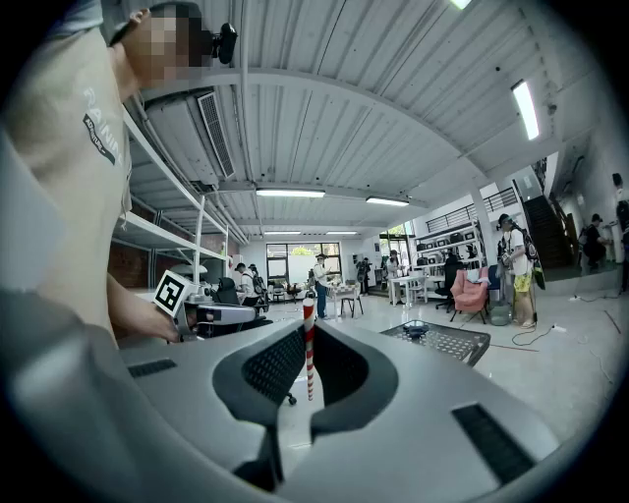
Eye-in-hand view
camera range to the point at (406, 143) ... 1.79 m
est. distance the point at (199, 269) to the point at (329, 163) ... 2.45 m
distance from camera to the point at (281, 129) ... 1.58 m
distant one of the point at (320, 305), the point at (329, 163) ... The point at (320, 305)
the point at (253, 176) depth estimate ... 2.15 m
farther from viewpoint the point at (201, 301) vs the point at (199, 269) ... The point at (199, 269)
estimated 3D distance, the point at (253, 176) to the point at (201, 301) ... 2.41 m
